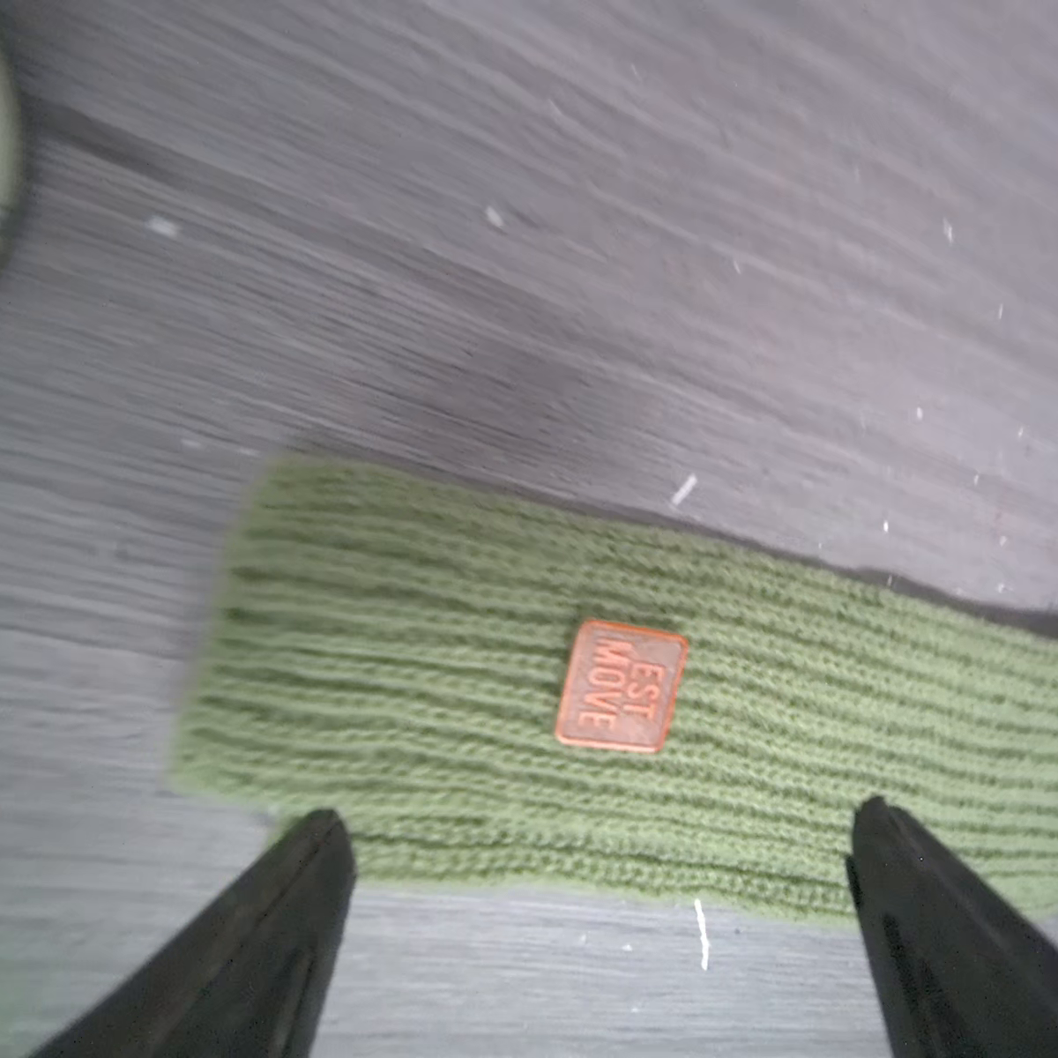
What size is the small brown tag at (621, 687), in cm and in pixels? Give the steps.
True span ≈ 3.2 cm
Edges: (607, 748), (635, 627)
Apparent span = √((635 − 607)² + (748 − 627)²) = 124 px
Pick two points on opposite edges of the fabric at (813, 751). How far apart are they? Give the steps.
True span ≈ 10.6 cm
Edges: (779, 915), (850, 580)
Apparent span = √((850 − 779)² + (915 − 580)²) = 342 px
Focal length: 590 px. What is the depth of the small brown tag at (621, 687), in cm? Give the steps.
Distance from the camera = focal length × true span ÷ apparent span = 590 × 3.2 ÷ 124 = 15.2 cm
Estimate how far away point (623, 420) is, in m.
0.156
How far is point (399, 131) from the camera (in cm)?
13.2
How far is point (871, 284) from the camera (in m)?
0.169
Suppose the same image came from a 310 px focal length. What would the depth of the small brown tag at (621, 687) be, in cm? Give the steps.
Distance from the camera = focal length × true span ÷ apparent span = 310 × 3.2 ÷ 124 = 8.0 cm
